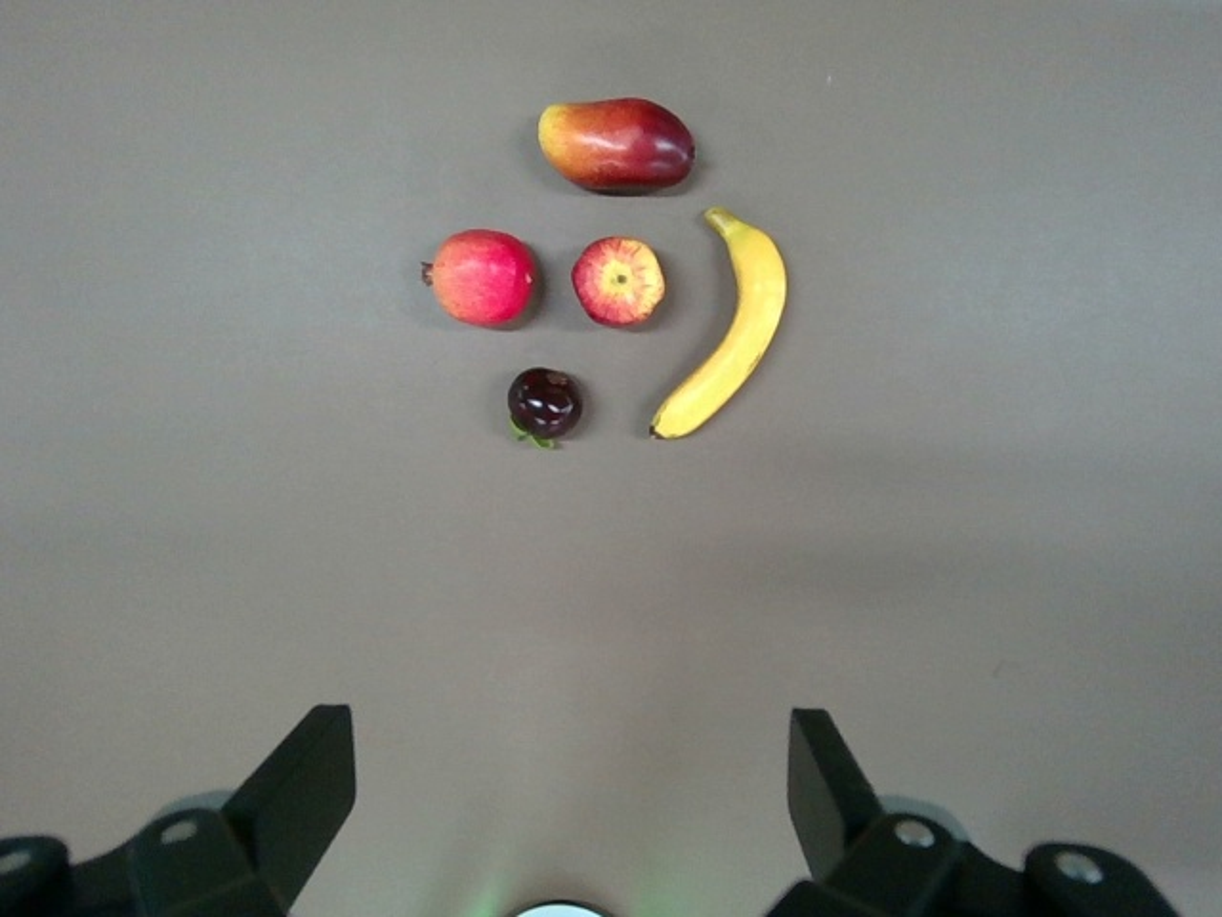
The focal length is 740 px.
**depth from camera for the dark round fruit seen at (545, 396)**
58.9 cm.

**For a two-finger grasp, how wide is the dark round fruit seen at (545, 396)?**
5.8 cm.

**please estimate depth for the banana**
59.8 cm.

